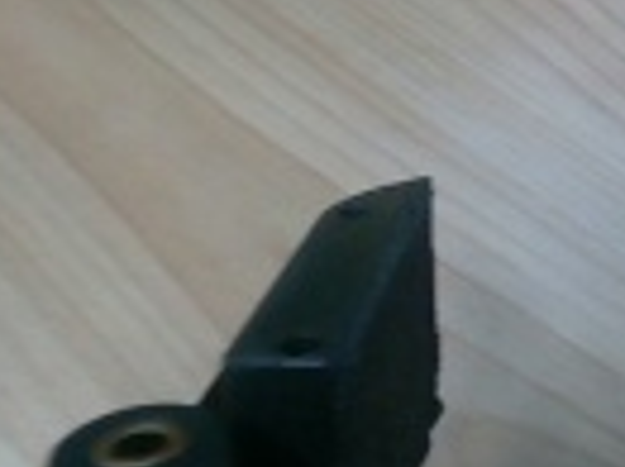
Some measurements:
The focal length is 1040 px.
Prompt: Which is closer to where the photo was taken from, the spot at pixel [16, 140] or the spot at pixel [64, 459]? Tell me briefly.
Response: I'd say the spot at pixel [64, 459].

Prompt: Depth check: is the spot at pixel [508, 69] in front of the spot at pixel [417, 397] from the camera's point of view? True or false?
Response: False

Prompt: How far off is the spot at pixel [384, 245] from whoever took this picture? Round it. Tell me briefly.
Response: Somewhere near 0.09 m.

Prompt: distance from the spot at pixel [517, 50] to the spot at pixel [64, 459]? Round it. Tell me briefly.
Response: roughly 0.10 m

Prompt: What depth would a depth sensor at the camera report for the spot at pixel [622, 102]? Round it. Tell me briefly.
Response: The spot at pixel [622, 102] sits about 0.14 m away.

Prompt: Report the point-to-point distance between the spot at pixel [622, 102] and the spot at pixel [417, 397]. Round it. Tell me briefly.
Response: ~0.07 m

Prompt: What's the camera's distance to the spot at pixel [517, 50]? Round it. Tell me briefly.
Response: 0.15 m or so.

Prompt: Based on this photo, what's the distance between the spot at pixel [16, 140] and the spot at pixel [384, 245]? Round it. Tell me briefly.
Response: Just about 0.09 m.

